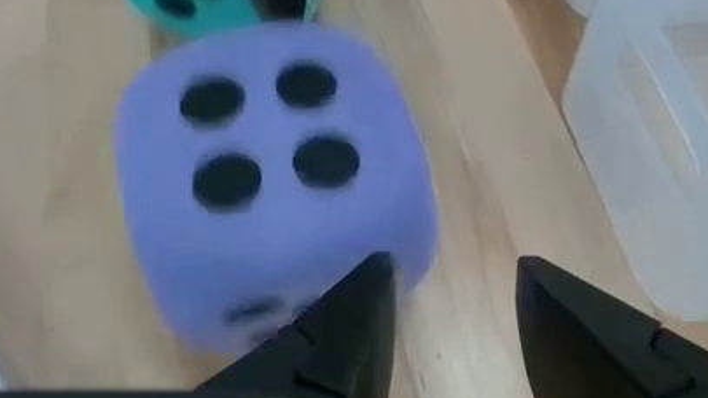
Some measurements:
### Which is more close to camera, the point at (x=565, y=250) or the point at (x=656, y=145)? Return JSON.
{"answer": "point at (x=656, y=145)"}

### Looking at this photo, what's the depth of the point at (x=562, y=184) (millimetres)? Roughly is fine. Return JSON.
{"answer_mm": 238}

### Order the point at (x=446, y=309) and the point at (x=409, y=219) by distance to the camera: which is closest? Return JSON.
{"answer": "point at (x=409, y=219)"}

